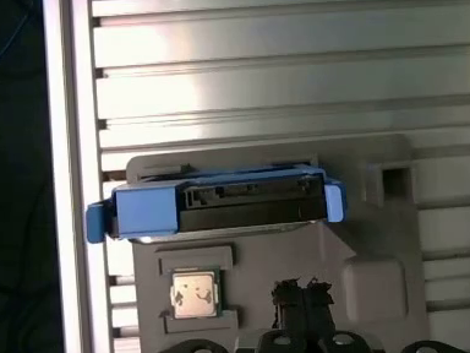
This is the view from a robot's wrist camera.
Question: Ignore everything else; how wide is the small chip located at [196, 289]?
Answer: Something like 3.4 centimetres.

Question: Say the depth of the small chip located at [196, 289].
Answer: Around 34.8 centimetres.

